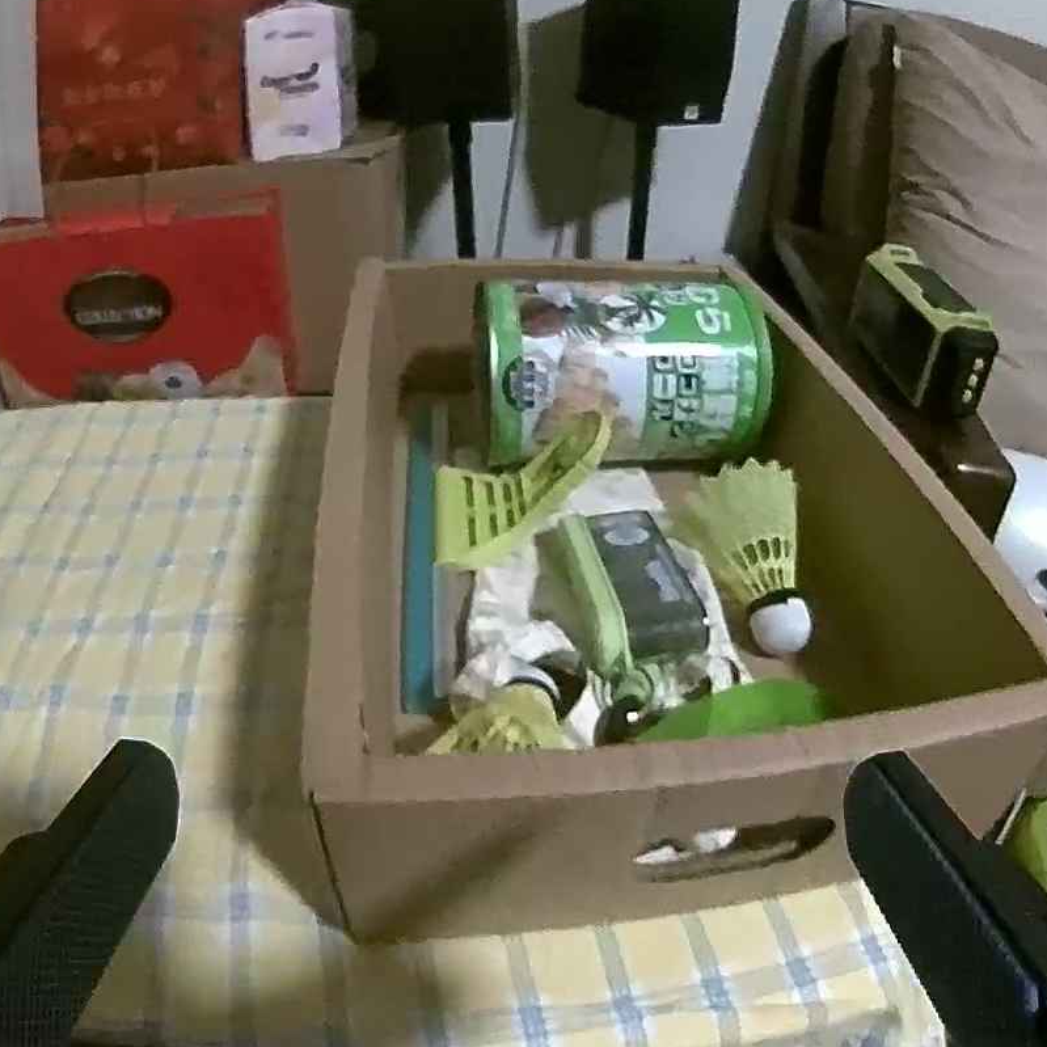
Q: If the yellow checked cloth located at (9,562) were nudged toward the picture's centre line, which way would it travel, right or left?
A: right
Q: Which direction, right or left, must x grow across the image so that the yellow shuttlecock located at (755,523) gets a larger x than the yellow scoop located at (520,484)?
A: right
